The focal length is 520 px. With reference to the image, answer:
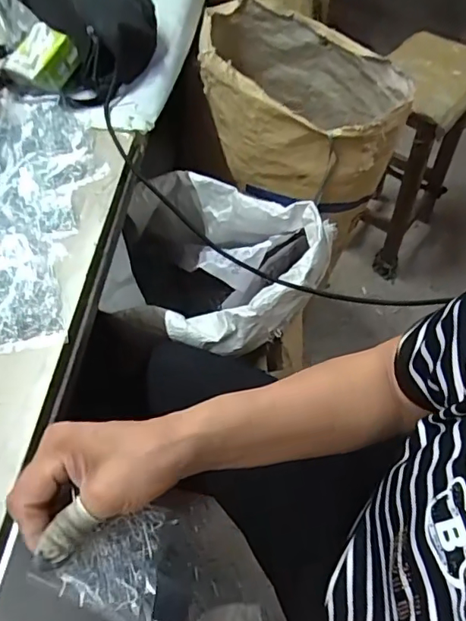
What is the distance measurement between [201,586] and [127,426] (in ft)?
2.690

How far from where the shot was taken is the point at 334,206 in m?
0.982

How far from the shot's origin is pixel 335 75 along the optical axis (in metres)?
1.036

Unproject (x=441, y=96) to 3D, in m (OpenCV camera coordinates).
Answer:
(0.494, -0.502, 1.241)

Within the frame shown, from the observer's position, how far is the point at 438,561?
0.272m

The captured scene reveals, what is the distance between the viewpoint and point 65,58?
0.700 metres

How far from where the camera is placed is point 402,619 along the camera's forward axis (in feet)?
0.960

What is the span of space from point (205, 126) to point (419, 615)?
820 millimetres

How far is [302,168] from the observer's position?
908mm

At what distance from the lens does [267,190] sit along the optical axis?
973mm

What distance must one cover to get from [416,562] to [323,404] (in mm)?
136

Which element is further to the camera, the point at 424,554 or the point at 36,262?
the point at 36,262

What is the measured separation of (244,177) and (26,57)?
40.1 cm

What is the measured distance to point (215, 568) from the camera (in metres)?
1.026

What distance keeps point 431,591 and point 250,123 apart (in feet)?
2.532

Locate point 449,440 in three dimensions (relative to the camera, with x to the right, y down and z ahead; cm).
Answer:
(13.0, 7.8, 30.1)

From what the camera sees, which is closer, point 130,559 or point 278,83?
point 130,559

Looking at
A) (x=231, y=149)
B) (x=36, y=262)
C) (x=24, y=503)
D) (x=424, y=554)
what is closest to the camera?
(x=424, y=554)

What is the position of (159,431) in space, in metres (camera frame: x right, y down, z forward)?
(-0.047, 0.079, 0.338)

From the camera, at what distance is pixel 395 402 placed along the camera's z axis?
1.370 ft

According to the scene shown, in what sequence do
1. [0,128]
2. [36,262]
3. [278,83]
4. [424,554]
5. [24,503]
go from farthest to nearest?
1. [278,83]
2. [0,128]
3. [36,262]
4. [24,503]
5. [424,554]

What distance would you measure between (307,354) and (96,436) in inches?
41.13

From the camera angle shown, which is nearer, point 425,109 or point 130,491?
point 130,491
